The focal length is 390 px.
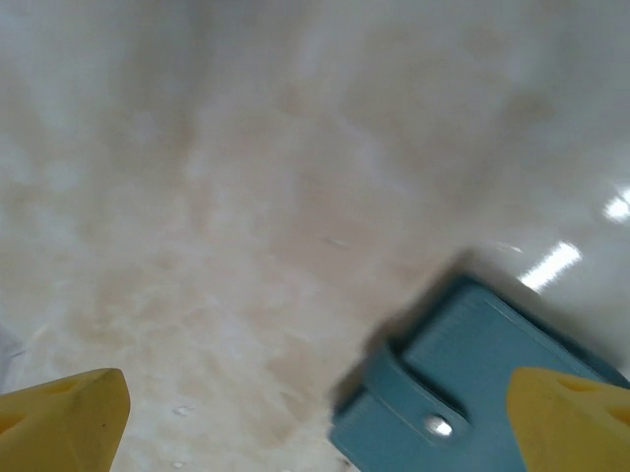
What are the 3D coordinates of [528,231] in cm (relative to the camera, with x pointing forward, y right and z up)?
(13.6, 7.5, 0.3)

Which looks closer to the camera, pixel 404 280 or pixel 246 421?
pixel 404 280

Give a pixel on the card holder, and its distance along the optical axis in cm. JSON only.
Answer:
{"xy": [463, 364], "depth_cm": 14.2}

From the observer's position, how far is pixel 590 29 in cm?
11.2

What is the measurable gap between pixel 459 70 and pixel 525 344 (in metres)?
0.095

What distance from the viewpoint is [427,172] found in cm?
14.0

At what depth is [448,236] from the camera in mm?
146

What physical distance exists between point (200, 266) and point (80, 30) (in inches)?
4.48

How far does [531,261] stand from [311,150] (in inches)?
3.58

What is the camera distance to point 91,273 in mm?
213

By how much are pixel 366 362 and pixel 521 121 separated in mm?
117

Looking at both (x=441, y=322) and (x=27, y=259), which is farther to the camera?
(x=27, y=259)

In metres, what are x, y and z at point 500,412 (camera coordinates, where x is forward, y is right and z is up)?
(0.142, 0.069, -0.064)

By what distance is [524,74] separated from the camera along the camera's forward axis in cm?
12.0

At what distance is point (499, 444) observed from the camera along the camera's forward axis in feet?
0.480

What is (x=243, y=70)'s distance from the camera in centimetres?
14.7

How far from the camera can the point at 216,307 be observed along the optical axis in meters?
0.194

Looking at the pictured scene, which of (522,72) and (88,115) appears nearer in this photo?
(522,72)
